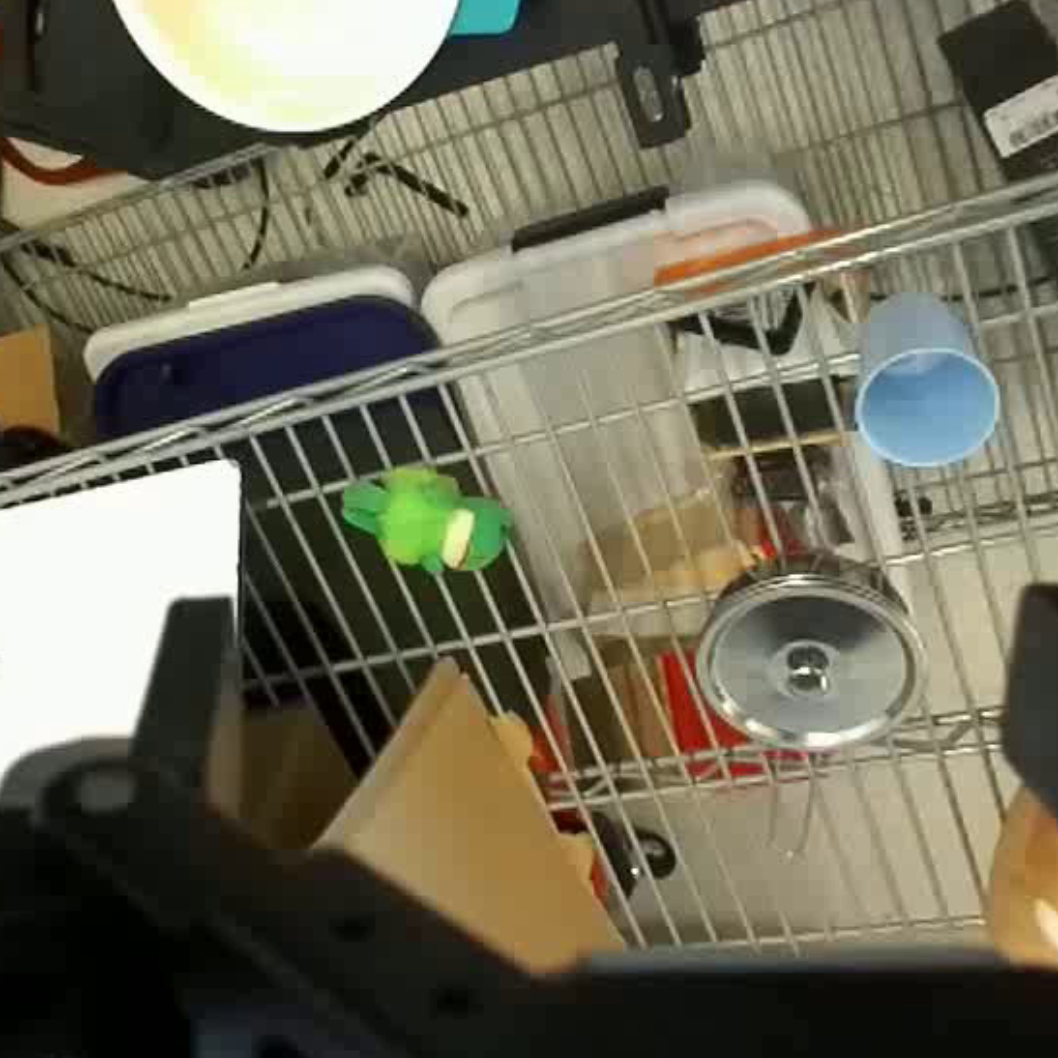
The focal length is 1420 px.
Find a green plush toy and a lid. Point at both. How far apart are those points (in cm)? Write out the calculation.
Green plush toy: at (440, 529), depth ≈ 65.7 cm
Lid: at (809, 654), depth ≈ 64.8 cm
Gap in the image plane ≈ 17.8 cm
Depth gap = 65.7 - 64.8 = 0.9 cm
Distance = √(gap in the image plane² + depth gap²) = √(17.8² + 0.9²) = 17.8 cm
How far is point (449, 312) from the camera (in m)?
1.089
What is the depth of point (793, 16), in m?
1.111
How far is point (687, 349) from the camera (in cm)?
100.6
